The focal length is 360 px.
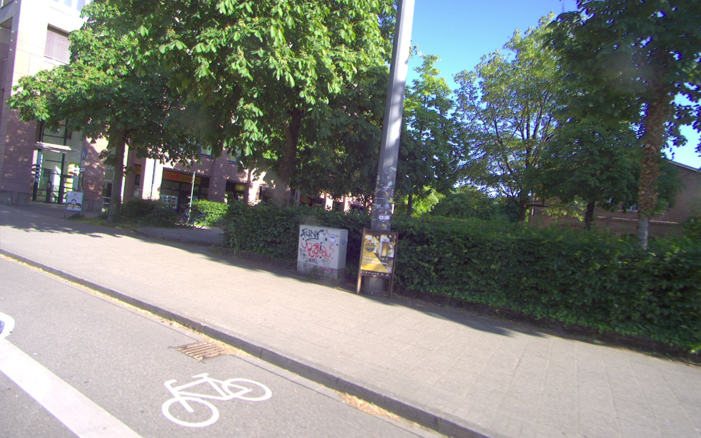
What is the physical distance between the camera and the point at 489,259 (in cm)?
672

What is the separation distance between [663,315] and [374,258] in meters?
4.63

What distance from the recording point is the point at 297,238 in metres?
9.19

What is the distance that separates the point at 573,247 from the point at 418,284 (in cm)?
278

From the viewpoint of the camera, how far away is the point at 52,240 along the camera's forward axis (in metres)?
10.1

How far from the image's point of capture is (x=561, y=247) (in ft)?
20.7

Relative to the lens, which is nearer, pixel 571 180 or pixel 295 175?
pixel 295 175

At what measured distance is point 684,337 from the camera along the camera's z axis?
5.22m

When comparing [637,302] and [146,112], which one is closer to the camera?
[637,302]

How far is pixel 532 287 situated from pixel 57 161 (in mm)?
35492

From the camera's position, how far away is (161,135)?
1450cm

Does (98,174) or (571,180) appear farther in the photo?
(98,174)

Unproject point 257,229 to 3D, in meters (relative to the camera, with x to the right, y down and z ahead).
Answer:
(-2.56, 0.03, 9.75)

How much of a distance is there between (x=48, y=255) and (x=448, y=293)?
337 inches

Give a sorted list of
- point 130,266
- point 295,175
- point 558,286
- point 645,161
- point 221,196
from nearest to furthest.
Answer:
point 558,286
point 645,161
point 130,266
point 295,175
point 221,196

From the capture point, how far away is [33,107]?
45.9 feet

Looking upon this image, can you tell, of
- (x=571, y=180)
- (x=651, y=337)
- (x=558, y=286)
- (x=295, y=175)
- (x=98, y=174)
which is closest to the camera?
(x=651, y=337)

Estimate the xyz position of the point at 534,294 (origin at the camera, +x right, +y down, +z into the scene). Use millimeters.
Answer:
(3246, 1120, 6409)

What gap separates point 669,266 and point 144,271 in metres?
9.17

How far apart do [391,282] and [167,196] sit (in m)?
29.4

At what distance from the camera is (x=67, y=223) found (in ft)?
48.3

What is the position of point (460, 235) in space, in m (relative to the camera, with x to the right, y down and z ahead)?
(2.15, 0.14, 7.15)

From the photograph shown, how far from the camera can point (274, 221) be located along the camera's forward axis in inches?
371
